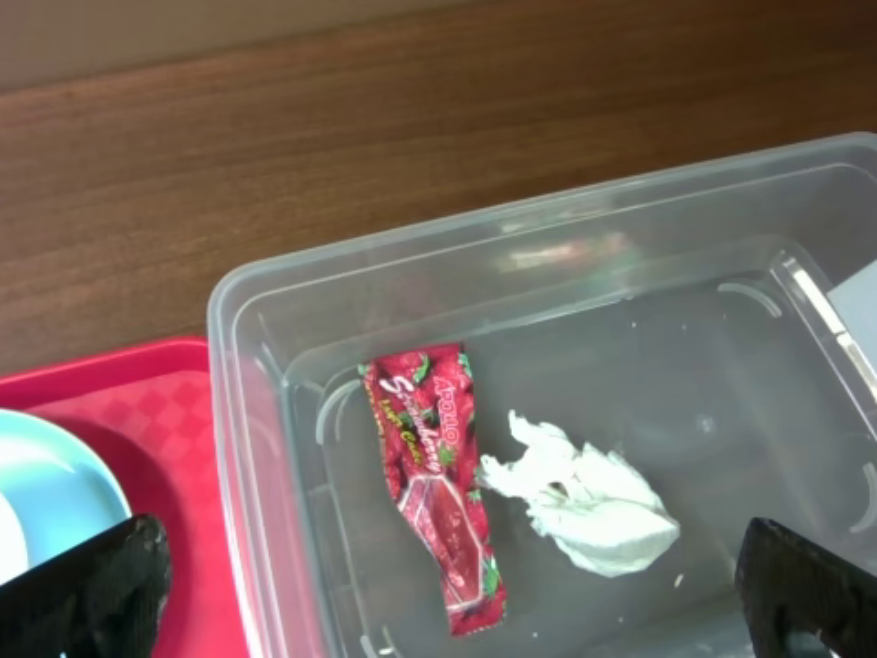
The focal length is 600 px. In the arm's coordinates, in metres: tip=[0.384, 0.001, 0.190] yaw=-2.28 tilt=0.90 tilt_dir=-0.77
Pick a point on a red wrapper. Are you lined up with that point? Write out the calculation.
Red wrapper: at (443, 483)
Spot straight below the gripper: (421, 597)
Error right in the picture ≈ 0.009 m
Error up in the picture ≈ 0.048 m
Picture right, in the arm's axes = (cos(yaw), sin(yaw)) = (cos(-2.28), sin(-2.28)) = (-0.651, -0.759)
Picture up, in the arm's axes = (-sin(yaw), cos(yaw)) = (0.759, -0.651)
Move = error right × picture right + error up × picture up = 0.009 × (-0.651, -0.759) + 0.048 × (0.759, -0.651) = (0.031, -0.038) m
Goal = tip + move = (0.384, 0.001) + (0.031, -0.038) = (0.415, -0.037) m
Distance to move = √(0.031² + (-0.038)²) = 0.049 m
Lined up (within 0.02 m)? 0.049 ≥ 0.02, so no
